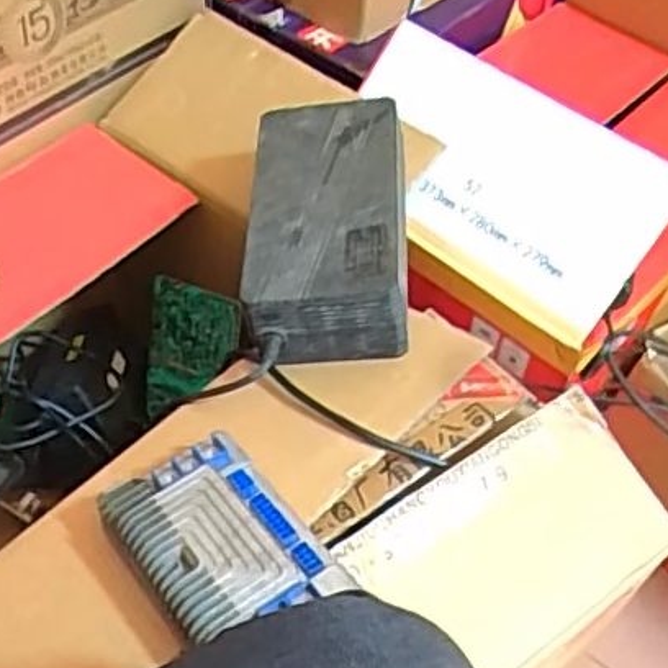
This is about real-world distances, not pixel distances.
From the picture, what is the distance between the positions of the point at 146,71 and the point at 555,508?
1.708ft

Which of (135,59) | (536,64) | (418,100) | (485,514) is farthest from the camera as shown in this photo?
(536,64)

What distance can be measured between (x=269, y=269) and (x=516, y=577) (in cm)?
24.3

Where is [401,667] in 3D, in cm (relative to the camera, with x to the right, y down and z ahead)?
(2.1, 10.5, 29.4)

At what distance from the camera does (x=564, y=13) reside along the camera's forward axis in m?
0.946

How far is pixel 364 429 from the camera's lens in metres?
0.589

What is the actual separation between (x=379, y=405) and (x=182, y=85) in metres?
0.361

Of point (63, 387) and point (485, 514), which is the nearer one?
point (485, 514)

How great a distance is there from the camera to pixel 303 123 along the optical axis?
69.4 cm

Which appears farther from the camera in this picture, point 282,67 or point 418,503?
point 282,67

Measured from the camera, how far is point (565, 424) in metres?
0.590

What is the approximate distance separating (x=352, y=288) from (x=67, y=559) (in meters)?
0.236

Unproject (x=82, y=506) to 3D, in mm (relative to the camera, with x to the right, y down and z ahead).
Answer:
(-153, 105, 565)

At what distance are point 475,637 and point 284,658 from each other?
257mm

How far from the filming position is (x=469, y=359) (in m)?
0.627

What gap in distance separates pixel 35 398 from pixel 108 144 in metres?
0.226

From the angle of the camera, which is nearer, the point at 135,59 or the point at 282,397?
the point at 282,397

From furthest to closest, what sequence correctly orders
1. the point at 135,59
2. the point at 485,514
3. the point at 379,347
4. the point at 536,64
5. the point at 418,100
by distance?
the point at 536,64 > the point at 135,59 > the point at 418,100 > the point at 379,347 > the point at 485,514

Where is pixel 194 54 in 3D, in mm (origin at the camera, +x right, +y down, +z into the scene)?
(-122, -242, 821)

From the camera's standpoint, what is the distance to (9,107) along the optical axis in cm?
74.9

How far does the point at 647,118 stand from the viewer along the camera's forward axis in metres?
0.878

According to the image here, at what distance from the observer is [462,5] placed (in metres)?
0.888

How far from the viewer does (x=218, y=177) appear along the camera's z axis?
2.551 ft
